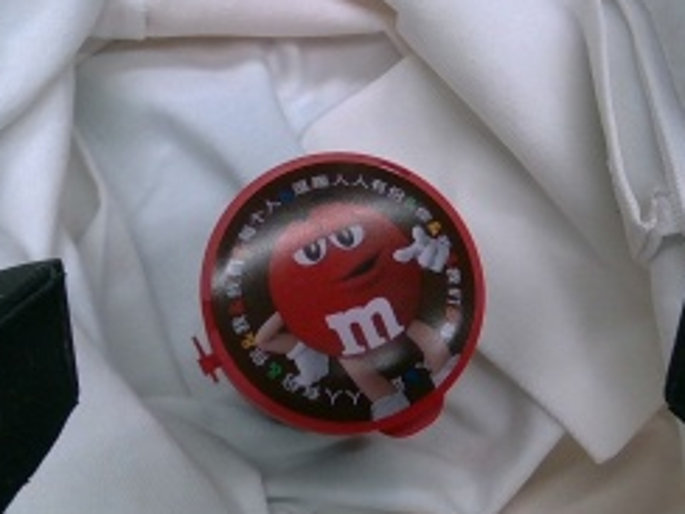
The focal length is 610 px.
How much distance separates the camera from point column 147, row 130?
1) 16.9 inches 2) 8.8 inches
2
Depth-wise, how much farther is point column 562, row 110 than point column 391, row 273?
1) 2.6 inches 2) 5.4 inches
1
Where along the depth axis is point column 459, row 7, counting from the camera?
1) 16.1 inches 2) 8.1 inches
2
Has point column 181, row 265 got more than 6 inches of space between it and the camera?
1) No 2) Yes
2
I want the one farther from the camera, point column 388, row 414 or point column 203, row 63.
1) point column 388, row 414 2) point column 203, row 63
2
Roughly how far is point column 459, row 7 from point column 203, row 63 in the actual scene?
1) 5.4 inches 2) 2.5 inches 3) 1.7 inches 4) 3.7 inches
4
